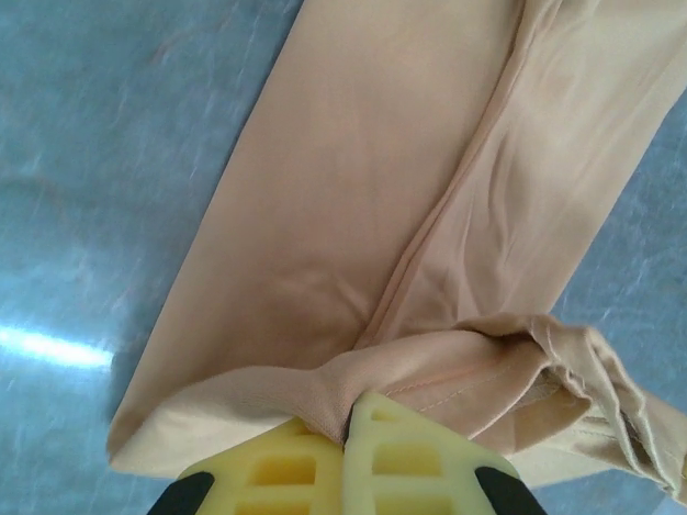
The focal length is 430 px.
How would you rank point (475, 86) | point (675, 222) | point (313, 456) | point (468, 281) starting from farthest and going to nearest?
point (675, 222) → point (468, 281) → point (475, 86) → point (313, 456)

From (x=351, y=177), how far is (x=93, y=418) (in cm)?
14.4

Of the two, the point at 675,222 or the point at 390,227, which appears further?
the point at 675,222

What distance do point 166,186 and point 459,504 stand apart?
0.14 m

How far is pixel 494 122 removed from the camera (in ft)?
0.67

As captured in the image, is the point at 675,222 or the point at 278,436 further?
the point at 675,222

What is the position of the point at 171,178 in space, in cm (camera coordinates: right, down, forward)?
(-6.1, -2.8, 15.2)

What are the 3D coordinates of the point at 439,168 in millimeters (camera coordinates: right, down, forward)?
(44, -41, 200)

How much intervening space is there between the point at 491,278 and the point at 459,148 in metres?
0.08

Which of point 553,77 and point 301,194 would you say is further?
point 553,77

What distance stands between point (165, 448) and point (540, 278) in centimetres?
22.2

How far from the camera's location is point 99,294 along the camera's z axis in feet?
0.51

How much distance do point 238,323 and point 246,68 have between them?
0.330 feet

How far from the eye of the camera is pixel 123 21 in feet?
0.42

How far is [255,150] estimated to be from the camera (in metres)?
0.16

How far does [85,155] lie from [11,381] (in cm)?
8.7

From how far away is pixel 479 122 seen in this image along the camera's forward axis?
20.1 centimetres

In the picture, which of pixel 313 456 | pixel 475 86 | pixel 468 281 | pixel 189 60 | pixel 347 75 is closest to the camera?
pixel 313 456

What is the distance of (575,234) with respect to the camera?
262 mm

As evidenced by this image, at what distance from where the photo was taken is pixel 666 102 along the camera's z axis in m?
0.26

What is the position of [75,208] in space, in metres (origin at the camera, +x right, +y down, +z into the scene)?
(-0.089, -0.016, 0.142)

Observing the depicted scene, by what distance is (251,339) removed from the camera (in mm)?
189

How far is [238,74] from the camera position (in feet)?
0.49
